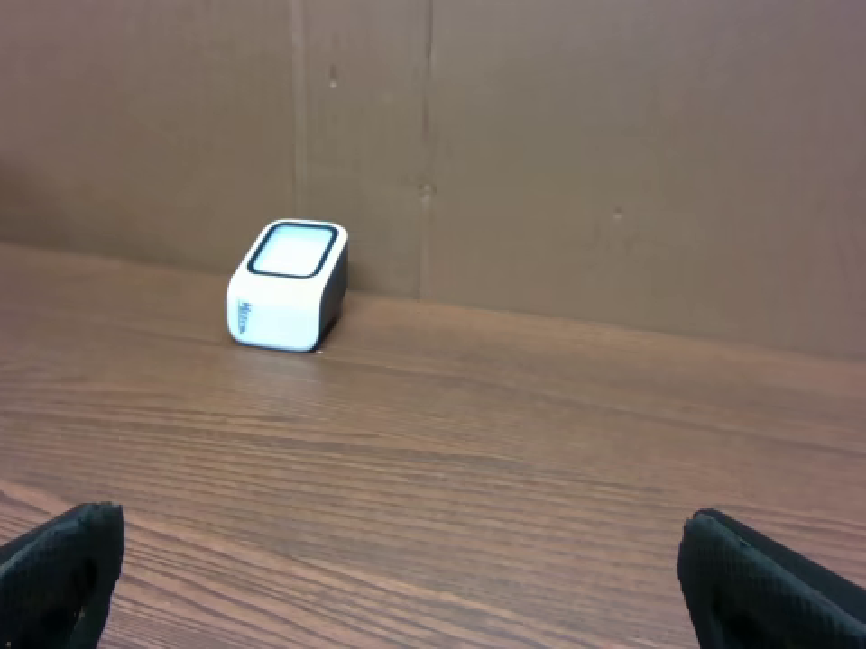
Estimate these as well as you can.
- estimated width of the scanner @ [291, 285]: 4.3 in
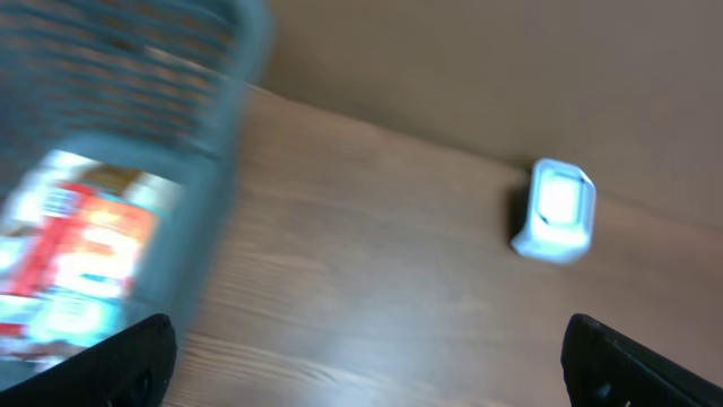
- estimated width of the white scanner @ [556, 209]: 4.0 in
